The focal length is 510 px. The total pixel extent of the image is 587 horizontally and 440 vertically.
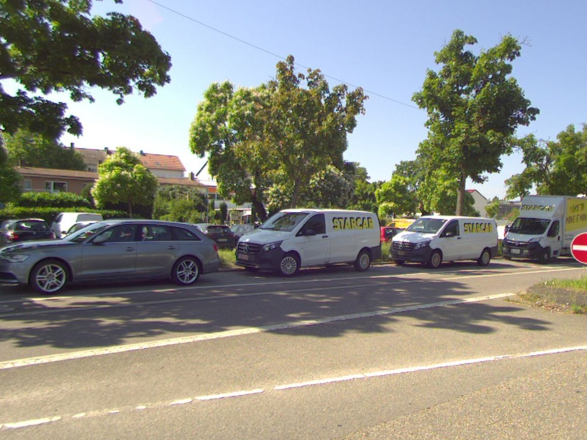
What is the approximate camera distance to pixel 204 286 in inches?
453

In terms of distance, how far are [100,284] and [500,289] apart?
28.9ft

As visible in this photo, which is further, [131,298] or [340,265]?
[340,265]

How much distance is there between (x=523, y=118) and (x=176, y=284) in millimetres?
18777

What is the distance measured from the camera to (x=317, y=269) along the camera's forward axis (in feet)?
51.6

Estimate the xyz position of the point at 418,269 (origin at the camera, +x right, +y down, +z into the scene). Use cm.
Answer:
(413, 157, 1659)

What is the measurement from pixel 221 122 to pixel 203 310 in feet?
118

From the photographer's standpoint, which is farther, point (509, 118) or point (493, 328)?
point (509, 118)

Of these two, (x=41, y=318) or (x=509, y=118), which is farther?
(x=509, y=118)

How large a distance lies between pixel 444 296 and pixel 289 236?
5444mm

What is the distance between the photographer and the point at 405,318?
779cm

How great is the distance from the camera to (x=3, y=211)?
127 ft

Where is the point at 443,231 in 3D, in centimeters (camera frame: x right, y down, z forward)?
(559, 40, 1875)

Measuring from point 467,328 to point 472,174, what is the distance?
1961 centimetres

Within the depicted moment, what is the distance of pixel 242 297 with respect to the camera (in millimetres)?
9721

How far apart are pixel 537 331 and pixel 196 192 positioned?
224 feet

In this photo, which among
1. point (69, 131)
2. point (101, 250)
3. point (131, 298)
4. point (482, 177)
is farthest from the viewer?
point (482, 177)

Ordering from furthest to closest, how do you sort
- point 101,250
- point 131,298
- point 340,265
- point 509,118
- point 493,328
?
point 509,118
point 340,265
point 101,250
point 131,298
point 493,328

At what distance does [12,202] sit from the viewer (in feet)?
130

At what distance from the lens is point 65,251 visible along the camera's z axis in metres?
10.6

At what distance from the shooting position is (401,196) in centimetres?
5720

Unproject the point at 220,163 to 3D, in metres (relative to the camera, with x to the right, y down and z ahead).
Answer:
(-6.06, -4.49, 43.06)

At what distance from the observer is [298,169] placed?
17792 millimetres
